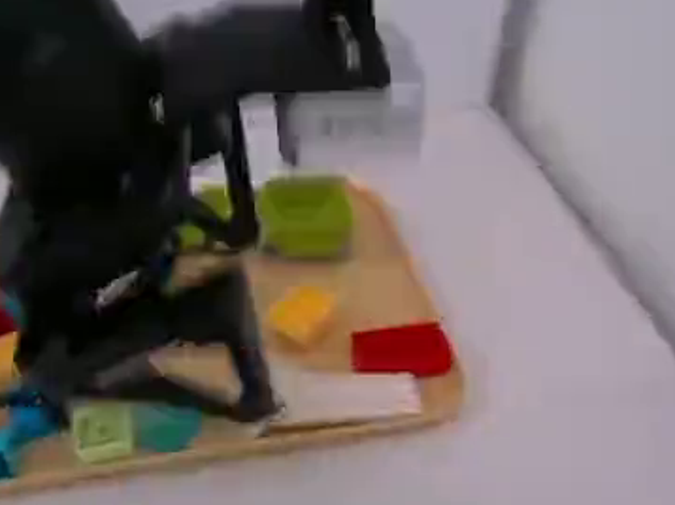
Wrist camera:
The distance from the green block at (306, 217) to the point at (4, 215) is 38.3 centimetres.
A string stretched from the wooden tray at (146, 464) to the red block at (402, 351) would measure 18.1 centimetres.
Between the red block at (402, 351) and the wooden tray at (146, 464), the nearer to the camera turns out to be the wooden tray.
